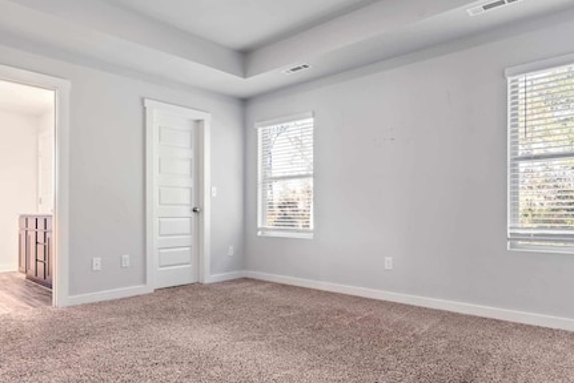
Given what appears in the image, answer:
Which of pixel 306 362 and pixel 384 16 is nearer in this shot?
pixel 306 362

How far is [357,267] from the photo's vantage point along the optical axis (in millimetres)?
4502

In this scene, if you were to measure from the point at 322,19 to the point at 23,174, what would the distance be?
5330 mm

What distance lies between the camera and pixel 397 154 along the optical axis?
4.28m

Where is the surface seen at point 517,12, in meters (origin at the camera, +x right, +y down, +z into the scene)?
(1.74, -1.36, 3.44)

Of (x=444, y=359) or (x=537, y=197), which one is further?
(x=537, y=197)

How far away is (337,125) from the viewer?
15.5 ft

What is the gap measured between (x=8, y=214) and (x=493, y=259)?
6.65m

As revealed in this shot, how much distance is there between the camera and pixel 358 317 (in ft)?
11.6

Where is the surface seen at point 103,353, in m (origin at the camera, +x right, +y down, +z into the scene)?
(-1.18, 1.04, 2.45)

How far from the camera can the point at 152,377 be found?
6.92ft

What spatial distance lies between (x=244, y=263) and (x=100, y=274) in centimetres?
211

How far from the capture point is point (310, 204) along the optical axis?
497cm

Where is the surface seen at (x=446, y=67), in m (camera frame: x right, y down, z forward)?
(1.44, -1.12, 4.00)

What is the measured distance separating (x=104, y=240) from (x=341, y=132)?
281 cm

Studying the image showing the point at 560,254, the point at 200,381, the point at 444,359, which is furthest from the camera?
the point at 560,254

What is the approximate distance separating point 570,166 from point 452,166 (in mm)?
854

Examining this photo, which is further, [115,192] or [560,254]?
[115,192]

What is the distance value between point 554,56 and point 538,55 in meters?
0.11

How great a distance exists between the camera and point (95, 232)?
3.95 m

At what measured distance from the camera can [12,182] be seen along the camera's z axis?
20.2 ft

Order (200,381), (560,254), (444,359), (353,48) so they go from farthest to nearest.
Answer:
(353,48), (560,254), (444,359), (200,381)

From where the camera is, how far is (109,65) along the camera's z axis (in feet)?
13.6
